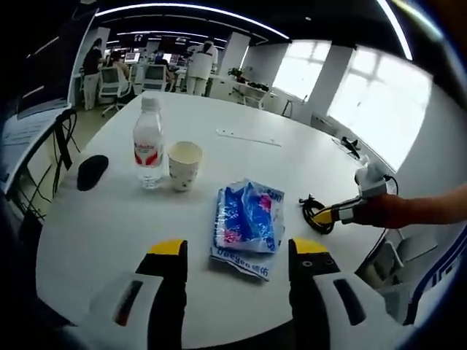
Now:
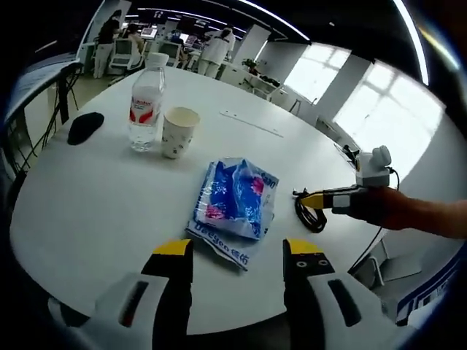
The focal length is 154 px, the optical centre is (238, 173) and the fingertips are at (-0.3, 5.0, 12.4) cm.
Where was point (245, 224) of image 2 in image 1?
[260, 242]
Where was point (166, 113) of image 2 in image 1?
[169, 151]
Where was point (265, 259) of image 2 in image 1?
[282, 267]
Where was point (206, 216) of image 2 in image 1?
[225, 241]
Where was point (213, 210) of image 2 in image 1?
[230, 234]
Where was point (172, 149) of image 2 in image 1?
[181, 184]
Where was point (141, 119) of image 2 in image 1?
[148, 161]
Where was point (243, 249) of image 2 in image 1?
[262, 262]
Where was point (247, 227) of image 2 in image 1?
[263, 244]
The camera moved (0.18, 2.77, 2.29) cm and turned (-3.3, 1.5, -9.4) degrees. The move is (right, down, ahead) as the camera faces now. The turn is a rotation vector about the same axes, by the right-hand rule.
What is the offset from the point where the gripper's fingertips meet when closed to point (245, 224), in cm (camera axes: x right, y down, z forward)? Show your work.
Same point in image 1: (260, 242)
Lens distortion: too large to triangulate
Depth by eye ≈ 19.5 cm
Right of the camera ≈ 0.8 cm
Down from the camera ≈ 6.6 cm
From the fingertips = (right, down, depth) - fingertips = (0.8, 6.6, 19.5) - (-0.3, 5.0, 12.4) = (1.1, 1.6, 7.1) cm
Would the fingertips close on that exact spot? no
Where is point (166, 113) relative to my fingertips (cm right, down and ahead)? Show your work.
Same point in image 1: (169, 151)
Lens distortion: too large to triangulate
Depth by eye ≈ 22.6 cm
Right of the camera ≈ -12.2 cm
Down from the camera ≈ -10.2 cm
From the fingertips = (right, down, depth) - fingertips = (-12.2, -10.2, 22.6) - (-0.3, 5.0, 12.4) = (-11.9, -15.2, 10.2) cm
Would the fingertips close on that exact spot? no
